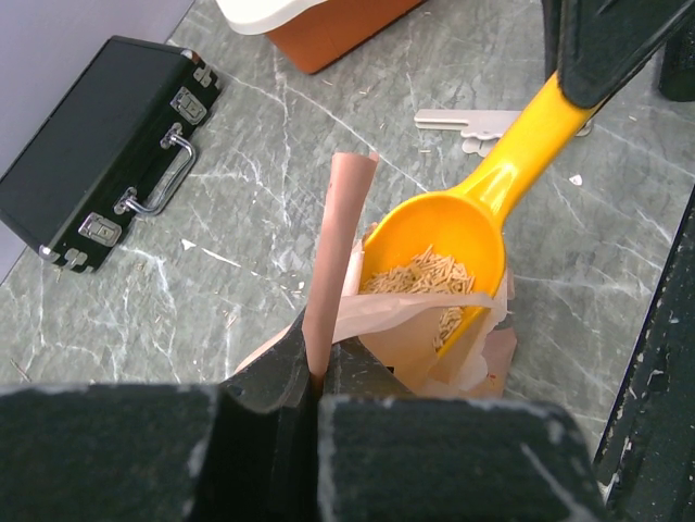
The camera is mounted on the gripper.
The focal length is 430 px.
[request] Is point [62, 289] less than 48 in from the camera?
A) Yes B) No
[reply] A
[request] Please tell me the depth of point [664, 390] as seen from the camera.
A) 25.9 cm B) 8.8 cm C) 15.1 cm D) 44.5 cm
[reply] A
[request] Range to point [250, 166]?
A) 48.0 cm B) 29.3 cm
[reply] A
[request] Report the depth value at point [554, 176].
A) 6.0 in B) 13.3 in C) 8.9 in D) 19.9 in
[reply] B
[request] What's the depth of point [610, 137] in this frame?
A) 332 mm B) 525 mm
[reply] A
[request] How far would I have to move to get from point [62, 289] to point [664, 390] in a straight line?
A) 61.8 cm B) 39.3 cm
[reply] A
